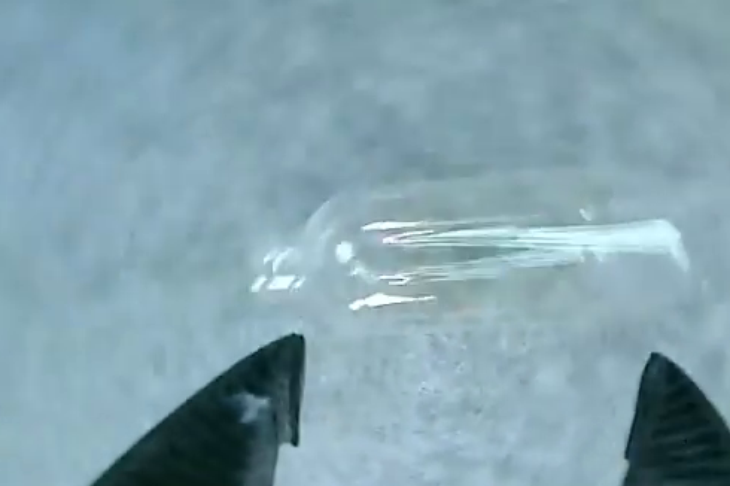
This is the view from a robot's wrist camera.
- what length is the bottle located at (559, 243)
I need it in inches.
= 5.2
